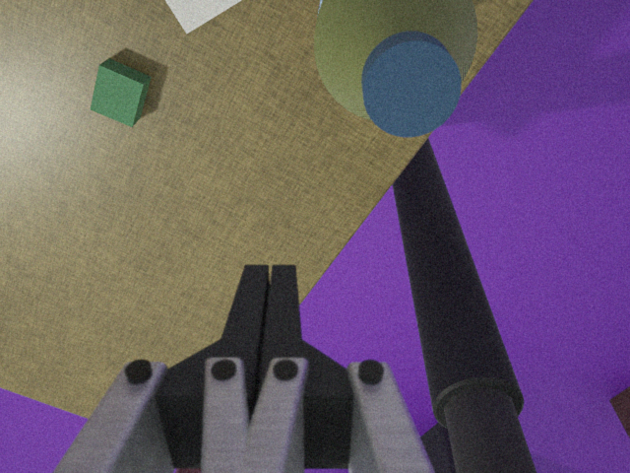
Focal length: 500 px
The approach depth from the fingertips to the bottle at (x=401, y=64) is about 6 centimeters.
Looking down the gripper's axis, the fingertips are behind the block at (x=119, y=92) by 24 centimeters.
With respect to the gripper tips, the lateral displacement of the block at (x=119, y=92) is 12 centimeters to the left.
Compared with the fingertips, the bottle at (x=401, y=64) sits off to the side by 4 centimeters to the right.
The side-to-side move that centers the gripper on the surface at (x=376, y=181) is 6 centimeters to the right.
